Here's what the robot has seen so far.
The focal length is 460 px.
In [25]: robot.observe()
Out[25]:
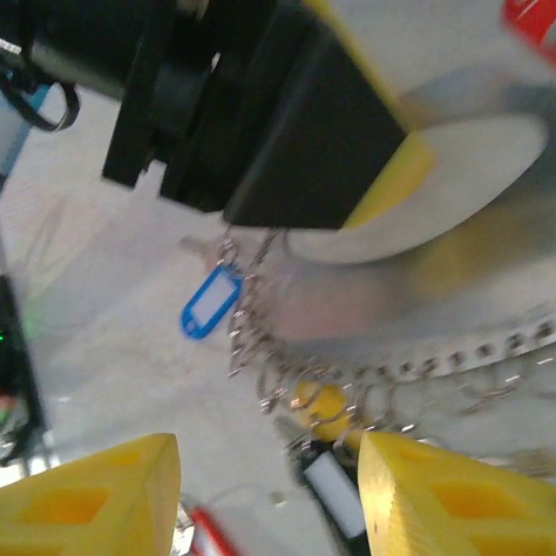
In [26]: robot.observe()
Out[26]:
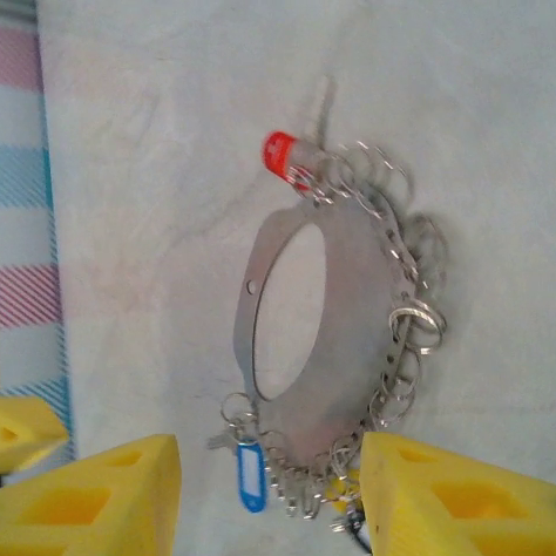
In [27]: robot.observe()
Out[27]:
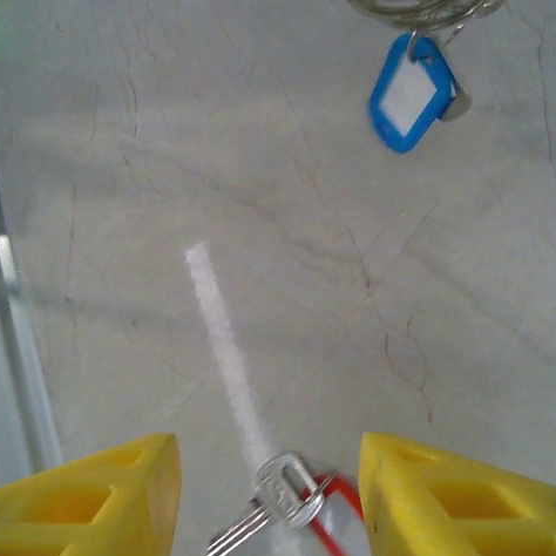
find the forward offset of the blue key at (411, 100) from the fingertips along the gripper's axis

The forward distance from the fingertips along the tool axis to the blue key at (411, 100) is 0.093 m.

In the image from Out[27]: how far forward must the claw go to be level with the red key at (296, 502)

The gripper's remaining advance to be level with the red key at (296, 502) is 0.047 m.

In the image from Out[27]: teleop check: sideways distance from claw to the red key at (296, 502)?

For the fingers to line up with the red key at (296, 502), the hand should shift 0.011 m right.

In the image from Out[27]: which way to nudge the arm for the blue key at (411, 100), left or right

Relative to the gripper, the blue key at (411, 100) is on the right.

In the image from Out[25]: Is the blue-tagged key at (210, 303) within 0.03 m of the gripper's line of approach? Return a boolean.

False

